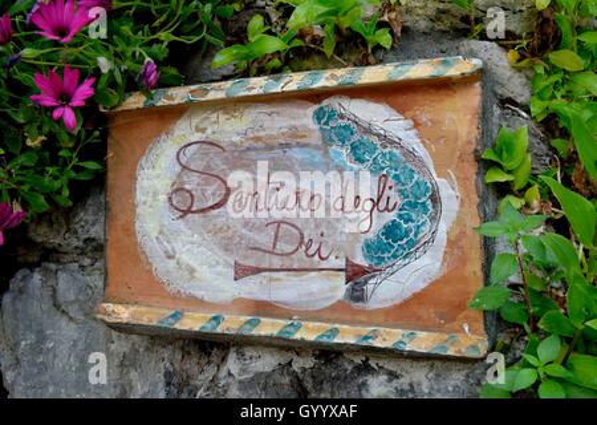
How far away does the ceramic tile sign at (301, 210) sit from the point where this was shot? Measure in mm. No need to be exact. Spell it out.
Answer: eight hundred ninety-two millimetres
How far away does the decorative tile border at (296, 330) sit from the point where this was shot? Measure in mm. No need to be exact. Spell it out.
Answer: eight hundred seventy-five millimetres
How far away does the point at (386, 136) sit from the point where this was shot? Measure in mm. No need to be exact. Spell it out.
Answer: eight hundred seventy-one millimetres
How far away does the point at (500, 65) sit from the point where this was shot? Measure in mm. No need to be exact. Spell it out.
Answer: eight hundred ninety-four millimetres
How far away does the point at (287, 47) sit from the point where this was shot? Measure in mm. No need to be exact. Spell it out.
Answer: nine hundred twenty-three millimetres
How far away does the point at (240, 307) sit from the point where this was shot? Measure in mm. No need to be exact. Spell it out.
Answer: nine hundred seven millimetres
